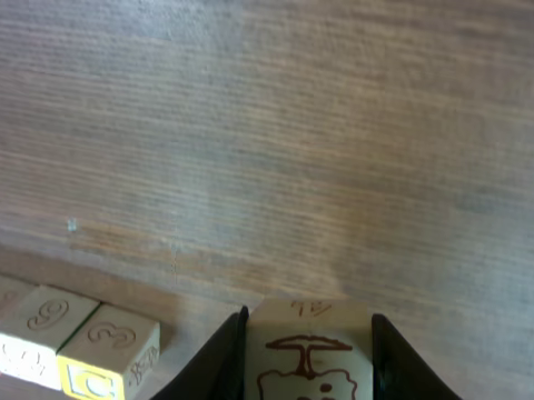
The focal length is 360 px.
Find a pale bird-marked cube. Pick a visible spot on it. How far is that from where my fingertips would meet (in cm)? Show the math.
Where the fingertips would meet: at (309, 331), depth ~ 9.5 cm
Pale bird-marked cube: at (107, 359), depth ~ 14.9 cm
Ahead = object depth - fingertip depth = 14.9 - 9.5 = 5.4 cm
Right of the fingertips ~ -8.4 cm
Down from the fingertips ~ 3.2 cm
Distance = sqrt(ahead**2 + right**2 + down**2) = sqrt(5.4**2 + (-8.4)**2 + 3.2**2) = 10.5 cm
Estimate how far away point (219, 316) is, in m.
0.16
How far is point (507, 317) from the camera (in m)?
0.14
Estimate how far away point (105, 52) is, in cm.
11.3
